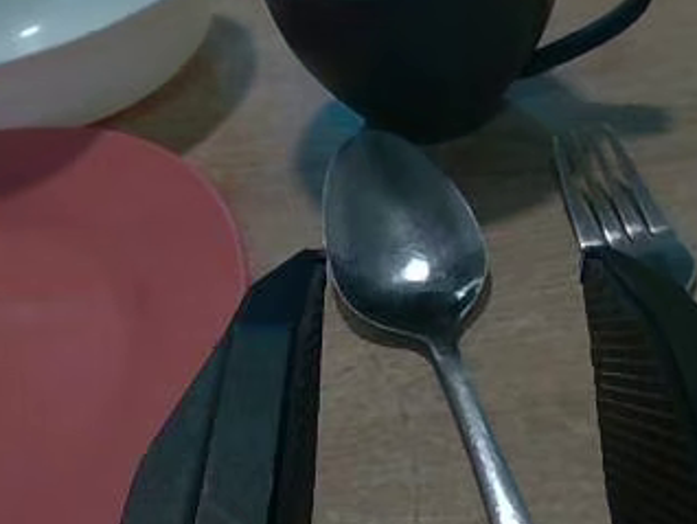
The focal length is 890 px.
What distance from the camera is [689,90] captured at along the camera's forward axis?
28.0cm

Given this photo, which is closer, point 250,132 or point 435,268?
point 435,268

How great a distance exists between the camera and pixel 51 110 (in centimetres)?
30.4

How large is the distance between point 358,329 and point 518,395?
0.045 meters

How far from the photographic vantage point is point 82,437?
0.206 metres

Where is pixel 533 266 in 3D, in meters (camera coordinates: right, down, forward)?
(0.047, 0.001, 0.232)

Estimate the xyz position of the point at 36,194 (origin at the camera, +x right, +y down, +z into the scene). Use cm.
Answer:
(-9.5, -2.1, 27.2)

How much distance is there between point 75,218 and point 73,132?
0.041 meters

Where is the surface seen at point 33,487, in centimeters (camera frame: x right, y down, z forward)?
(-6.7, 4.8, 19.9)

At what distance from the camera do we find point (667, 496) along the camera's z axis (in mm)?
81

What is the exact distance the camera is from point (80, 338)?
0.229 metres

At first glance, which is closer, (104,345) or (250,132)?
(104,345)

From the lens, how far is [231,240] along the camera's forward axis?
0.230 m

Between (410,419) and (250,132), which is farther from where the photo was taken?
(250,132)

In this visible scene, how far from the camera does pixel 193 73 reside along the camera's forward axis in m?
0.348

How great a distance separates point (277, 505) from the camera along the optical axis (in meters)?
0.071

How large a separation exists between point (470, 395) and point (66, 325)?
104 mm

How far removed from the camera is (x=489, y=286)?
0.229 meters

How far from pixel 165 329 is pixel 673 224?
13.2cm

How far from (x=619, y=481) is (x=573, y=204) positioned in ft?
0.525
